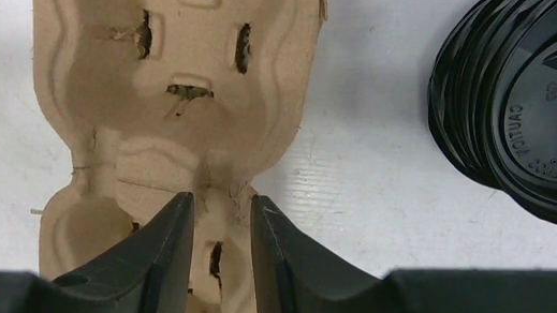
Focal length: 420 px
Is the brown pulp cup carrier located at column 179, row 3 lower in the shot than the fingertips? No.
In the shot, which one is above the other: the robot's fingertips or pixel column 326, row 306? The robot's fingertips appear above pixel column 326, row 306 in the shot.
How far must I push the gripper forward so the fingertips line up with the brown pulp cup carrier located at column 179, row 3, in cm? Looks like 8.8 cm.
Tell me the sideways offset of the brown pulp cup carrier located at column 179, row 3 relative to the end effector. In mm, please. 19 mm to the left, roughly.
